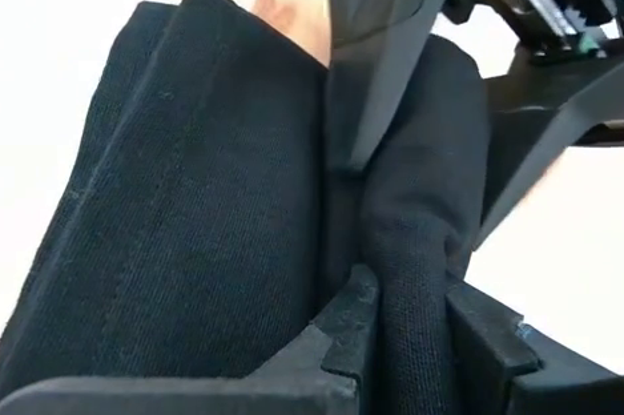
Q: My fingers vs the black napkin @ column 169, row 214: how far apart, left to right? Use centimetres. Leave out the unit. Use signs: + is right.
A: -5.3
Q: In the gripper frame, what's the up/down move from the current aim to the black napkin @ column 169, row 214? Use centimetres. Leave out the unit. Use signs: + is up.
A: +2.3
